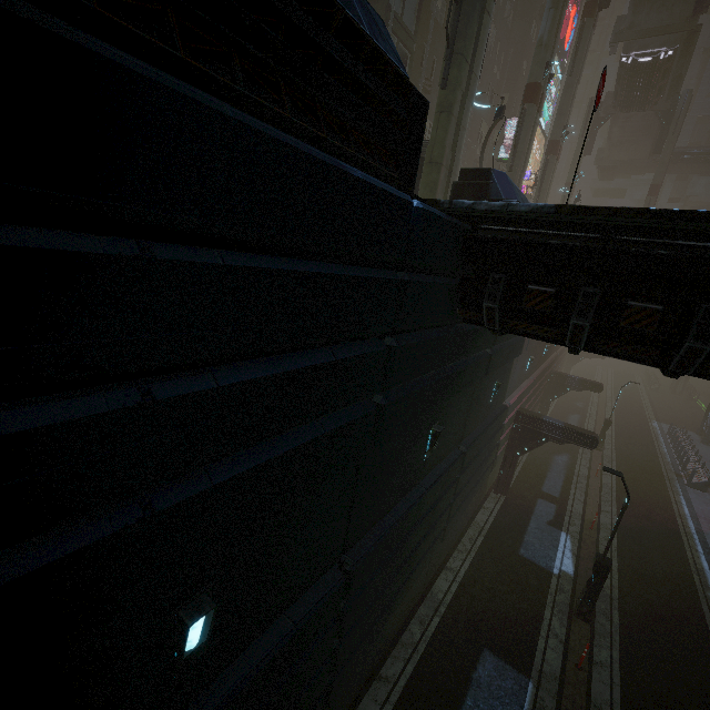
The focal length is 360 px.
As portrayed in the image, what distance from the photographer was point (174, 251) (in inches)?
91.0

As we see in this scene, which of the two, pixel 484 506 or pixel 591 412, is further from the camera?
pixel 591 412

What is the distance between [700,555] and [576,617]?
380 inches

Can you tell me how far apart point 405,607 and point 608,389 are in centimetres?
4522

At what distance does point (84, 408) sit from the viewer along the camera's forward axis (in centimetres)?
213

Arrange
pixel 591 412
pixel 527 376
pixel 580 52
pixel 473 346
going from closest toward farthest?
1. pixel 473 346
2. pixel 527 376
3. pixel 580 52
4. pixel 591 412

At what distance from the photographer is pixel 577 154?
37.4 m

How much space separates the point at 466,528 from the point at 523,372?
793 centimetres

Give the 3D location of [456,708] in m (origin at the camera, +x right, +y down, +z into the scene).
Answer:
(2.72, 9.46, 9.50)

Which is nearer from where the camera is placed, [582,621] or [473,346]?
[473,346]

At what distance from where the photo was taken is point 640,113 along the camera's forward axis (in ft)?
118

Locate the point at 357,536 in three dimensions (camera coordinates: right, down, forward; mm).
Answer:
(51, 3317, 6492)

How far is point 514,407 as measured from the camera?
17.0 meters

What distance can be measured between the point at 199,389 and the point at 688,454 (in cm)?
3680

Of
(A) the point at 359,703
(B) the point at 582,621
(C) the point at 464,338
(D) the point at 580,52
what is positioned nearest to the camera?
(C) the point at 464,338

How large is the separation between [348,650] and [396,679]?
14.2 feet

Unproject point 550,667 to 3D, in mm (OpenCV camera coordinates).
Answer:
(6011, 9587, 10898)

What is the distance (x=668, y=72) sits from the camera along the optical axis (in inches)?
1219

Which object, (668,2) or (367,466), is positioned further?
(668,2)

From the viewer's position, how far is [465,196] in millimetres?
10633

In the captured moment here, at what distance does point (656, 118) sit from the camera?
35.7 m

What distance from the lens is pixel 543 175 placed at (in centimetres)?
2842

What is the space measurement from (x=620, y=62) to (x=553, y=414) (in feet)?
106
